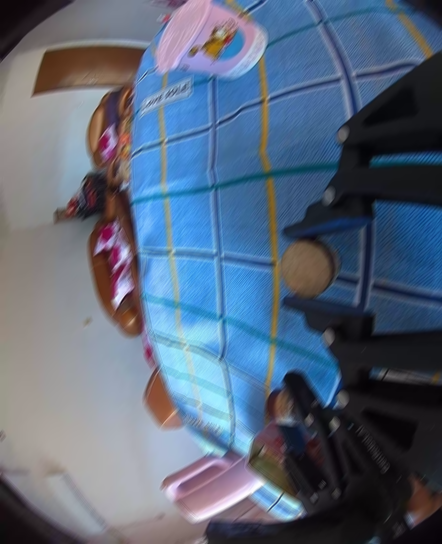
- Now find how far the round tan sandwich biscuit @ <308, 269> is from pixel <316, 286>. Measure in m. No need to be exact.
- 0.01 meters
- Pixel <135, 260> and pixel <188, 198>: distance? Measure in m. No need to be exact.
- 1.96 meters
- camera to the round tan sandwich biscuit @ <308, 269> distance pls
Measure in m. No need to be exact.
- 0.10 meters
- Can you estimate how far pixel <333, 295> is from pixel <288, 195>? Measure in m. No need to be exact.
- 0.08 meters
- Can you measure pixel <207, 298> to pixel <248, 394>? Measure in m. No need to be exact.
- 0.15 meters
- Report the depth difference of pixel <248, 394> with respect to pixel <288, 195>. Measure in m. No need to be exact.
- 0.11 meters
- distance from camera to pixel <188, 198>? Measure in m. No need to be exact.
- 0.24 meters
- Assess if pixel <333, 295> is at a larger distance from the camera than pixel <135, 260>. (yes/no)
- no
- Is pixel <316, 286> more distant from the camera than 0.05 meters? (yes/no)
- yes
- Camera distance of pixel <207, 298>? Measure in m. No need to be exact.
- 0.26 meters
